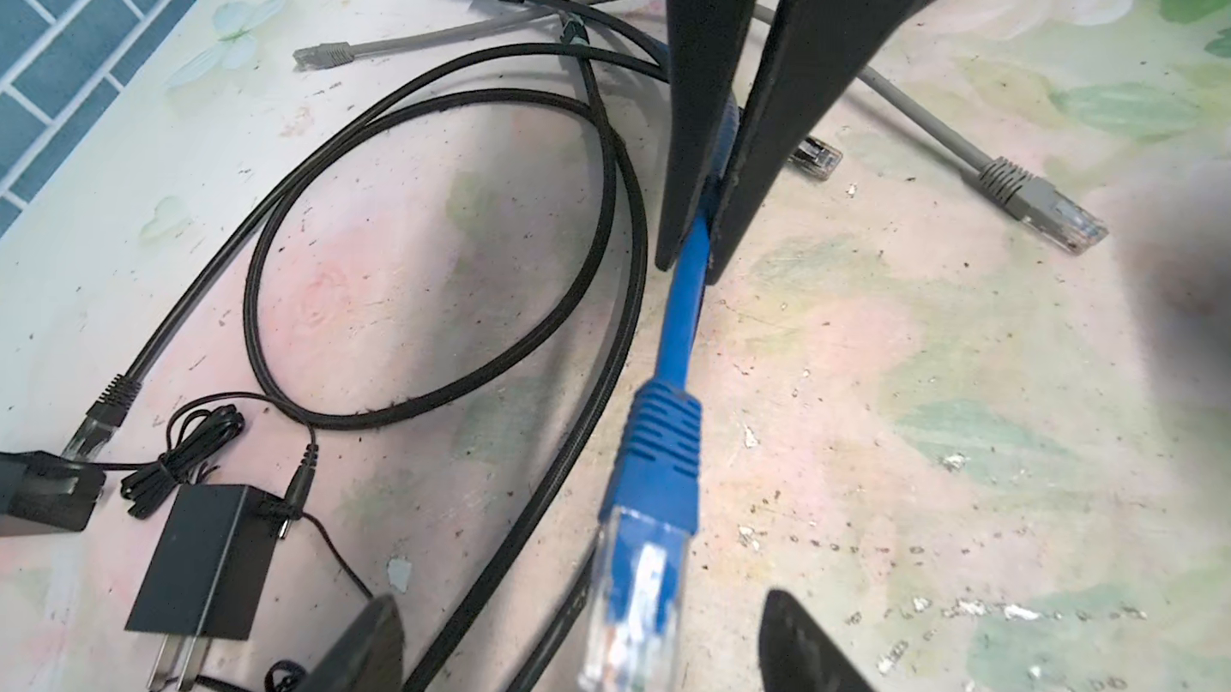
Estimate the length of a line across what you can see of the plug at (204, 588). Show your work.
True span ≈ 4.3 cm
Edge pixels: (147, 567), (256, 608)
Span in pixels = √((256 − 147)² + (608 − 567)²) = 116 px
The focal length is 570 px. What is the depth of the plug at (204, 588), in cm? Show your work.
Distance from the camera = focal length × true span ÷ span in pixels = 570 × 4.3 ÷ 116 = 21.1 cm
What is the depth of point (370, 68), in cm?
40.4
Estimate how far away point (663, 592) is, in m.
0.077
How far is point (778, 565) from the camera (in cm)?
18.6
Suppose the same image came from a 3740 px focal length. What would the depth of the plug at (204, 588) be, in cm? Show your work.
Distance from the camera = focal length × true span ÷ span in pixels = 3740 × 4.3 ÷ 116 = 138.6 cm
